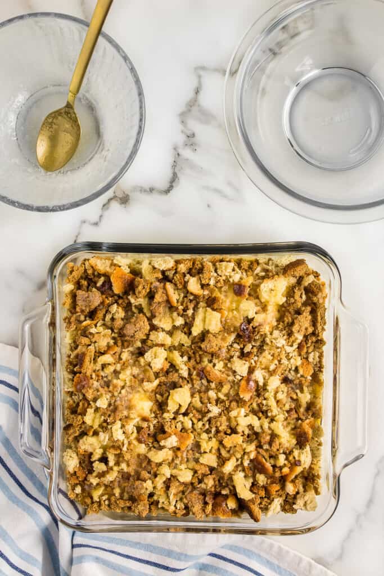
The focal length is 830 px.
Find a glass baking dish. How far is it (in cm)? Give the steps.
Position in the image: (51, 397)
Edge pixels: (19, 391), (365, 397)
Span in the image = sqrt((365 - 19)^2 + (397 - 391)^2) = 346 px
Real span ≈ 26.1 cm
Depth = focal length * real span / span in the image = 830 * 26.1 / 346 = 62.6 cm
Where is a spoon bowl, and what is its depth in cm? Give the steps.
Position in the image: (58, 138)
Edge pixels: (47, 171), (69, 102)
Span in the image = sqrt((69 - 47)^2 + (171 - 102)^2) = 72 px
Real span ≈ 5.5 cm
Depth = focal length * real span / span in the image = 830 * 5.5 / 72 = 63.4 cm
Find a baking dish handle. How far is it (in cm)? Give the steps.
Position in the image: (351, 390)
Edge pixels: (349, 464), (351, 315)
Span in the image = sqrt((351 - 349)^2 + (464 - 315)^2) = 149 px
Real span ≈ 11.6 cm
Depth = focal length * real span / span in the image = 830 * 11.6 / 149 = 64.6 cm
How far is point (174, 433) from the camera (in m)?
0.608
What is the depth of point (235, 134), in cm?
62.7
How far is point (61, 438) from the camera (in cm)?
62.0
